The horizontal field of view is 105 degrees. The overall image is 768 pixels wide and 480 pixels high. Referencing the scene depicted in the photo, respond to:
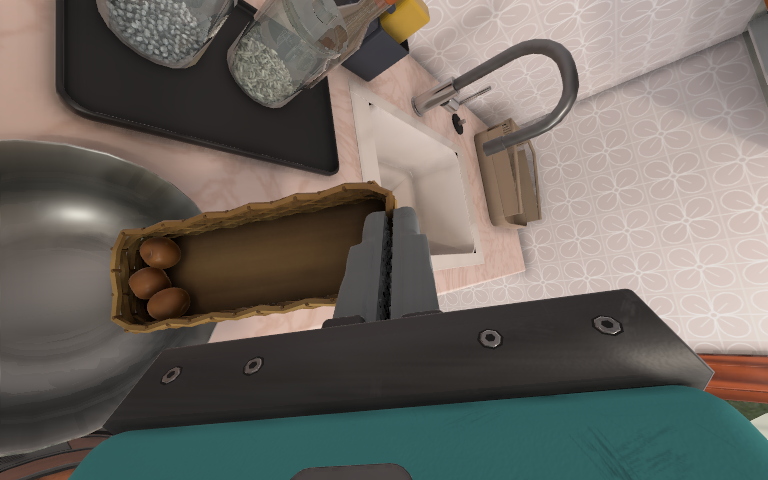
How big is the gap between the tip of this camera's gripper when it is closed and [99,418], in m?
0.206

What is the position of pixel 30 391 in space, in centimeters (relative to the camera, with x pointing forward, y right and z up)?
(18.2, -22.0, -9.4)

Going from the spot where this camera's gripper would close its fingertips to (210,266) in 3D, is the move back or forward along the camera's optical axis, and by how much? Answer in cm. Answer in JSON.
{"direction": "forward", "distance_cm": 3.5}

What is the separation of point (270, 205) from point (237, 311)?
60 mm

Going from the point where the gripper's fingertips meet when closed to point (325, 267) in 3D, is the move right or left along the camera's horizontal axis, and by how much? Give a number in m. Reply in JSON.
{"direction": "left", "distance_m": 0.040}

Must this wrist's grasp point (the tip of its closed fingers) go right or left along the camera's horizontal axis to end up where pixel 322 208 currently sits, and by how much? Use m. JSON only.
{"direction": "left", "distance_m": 0.042}

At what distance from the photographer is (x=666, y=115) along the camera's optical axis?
0.977 m

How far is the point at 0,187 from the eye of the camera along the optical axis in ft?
0.603

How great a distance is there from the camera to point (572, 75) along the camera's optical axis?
0.516m

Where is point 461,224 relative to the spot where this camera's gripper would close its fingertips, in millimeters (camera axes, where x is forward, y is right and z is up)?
(713, 224, 39)

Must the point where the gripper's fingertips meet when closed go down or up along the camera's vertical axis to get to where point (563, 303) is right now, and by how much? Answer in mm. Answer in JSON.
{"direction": "down", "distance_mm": 20}

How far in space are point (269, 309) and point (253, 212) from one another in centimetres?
5.5

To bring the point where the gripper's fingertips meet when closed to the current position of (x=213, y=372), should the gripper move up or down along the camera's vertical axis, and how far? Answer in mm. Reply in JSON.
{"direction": "down", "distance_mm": 37}

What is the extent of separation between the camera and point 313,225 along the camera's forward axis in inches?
7.01

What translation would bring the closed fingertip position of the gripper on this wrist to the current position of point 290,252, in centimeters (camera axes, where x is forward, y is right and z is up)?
(2.6, -6.2, -1.5)

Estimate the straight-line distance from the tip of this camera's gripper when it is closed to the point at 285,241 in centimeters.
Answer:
7.1

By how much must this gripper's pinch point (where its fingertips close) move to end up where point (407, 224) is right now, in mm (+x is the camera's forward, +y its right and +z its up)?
(-23, 5, 0)

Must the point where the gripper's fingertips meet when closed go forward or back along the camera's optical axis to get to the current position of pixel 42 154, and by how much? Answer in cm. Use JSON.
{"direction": "forward", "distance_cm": 2.5}

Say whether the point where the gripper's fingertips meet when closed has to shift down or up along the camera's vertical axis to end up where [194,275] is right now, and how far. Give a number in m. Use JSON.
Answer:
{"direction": "down", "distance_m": 0.030}

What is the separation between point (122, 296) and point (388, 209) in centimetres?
16.7
